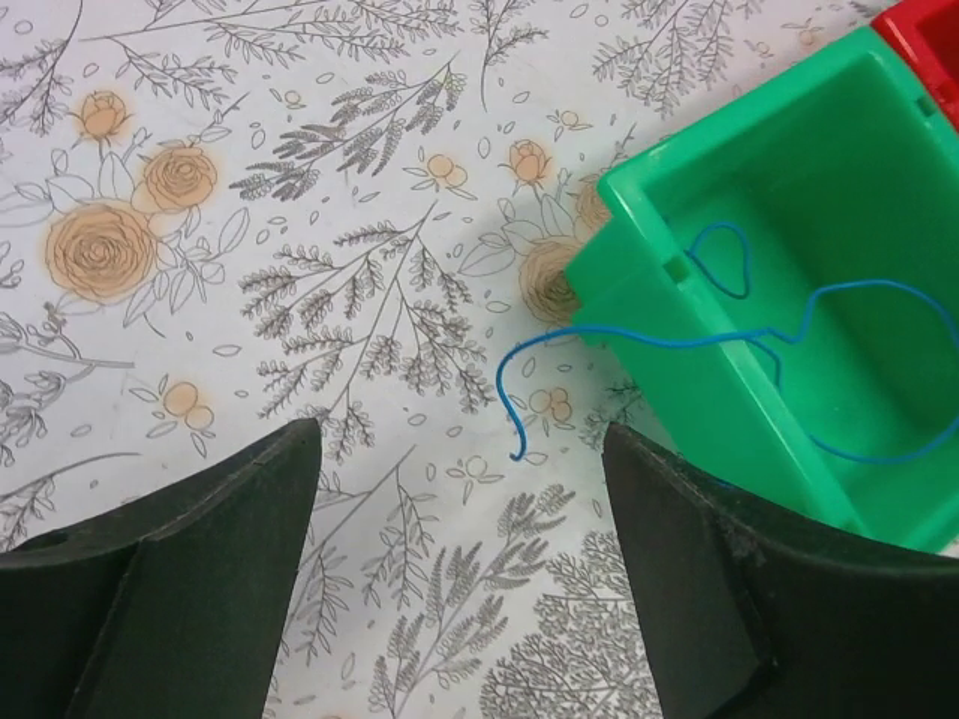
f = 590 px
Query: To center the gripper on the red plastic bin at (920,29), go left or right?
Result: right
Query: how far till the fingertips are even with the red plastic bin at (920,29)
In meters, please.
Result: approximately 0.131 m
